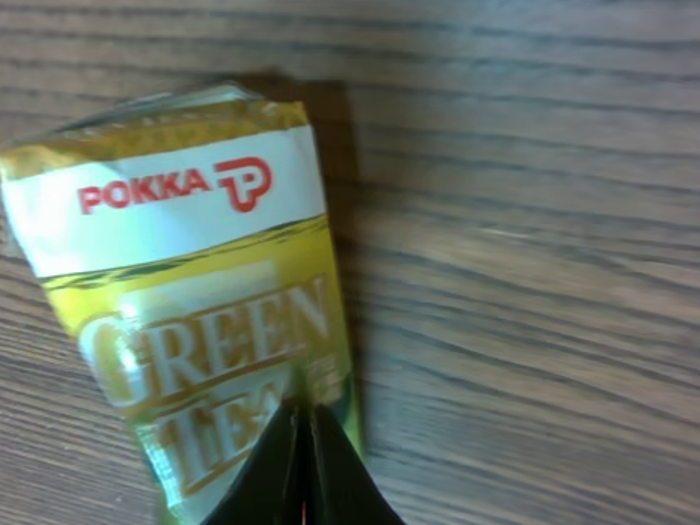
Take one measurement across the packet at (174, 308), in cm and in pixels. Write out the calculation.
Actual span ≈ 5.4 cm
Opposite edges: (77, 343), (333, 253)
Apparent span = √((333 − 77)² + (343 − 253)²) = 271 px
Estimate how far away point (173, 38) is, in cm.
12.0
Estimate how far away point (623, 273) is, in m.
0.124
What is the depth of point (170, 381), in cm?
9.3
